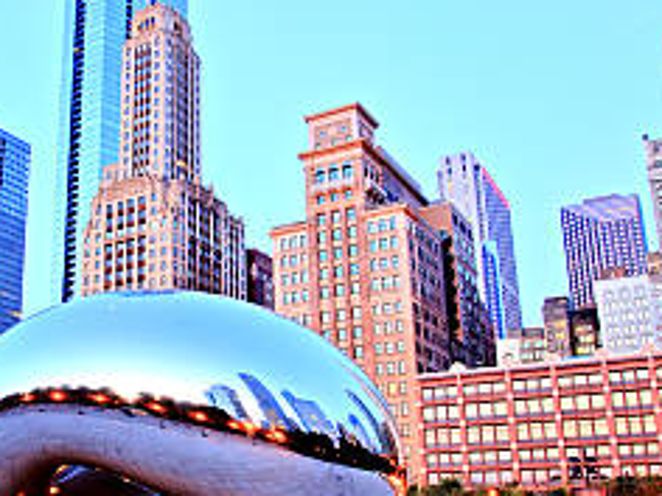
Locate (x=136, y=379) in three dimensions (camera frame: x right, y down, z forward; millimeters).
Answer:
(-4521, 3067, 18406)

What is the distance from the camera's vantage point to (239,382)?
18.7 meters

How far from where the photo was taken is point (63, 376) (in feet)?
61.4

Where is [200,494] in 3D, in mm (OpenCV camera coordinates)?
(-3119, 5836, 18953)

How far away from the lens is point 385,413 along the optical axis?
22.3m

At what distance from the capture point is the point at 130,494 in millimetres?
25943

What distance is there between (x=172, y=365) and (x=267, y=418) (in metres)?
2.48

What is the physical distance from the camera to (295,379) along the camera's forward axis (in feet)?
64.1

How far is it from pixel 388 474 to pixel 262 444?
454cm

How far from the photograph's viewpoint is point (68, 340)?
63.6ft

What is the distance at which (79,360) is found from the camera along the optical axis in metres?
18.9

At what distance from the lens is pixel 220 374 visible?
18.7 meters

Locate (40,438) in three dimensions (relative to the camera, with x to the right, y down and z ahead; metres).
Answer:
(-7.08, 4.68, 19.01)

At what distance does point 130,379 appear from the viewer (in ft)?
60.4
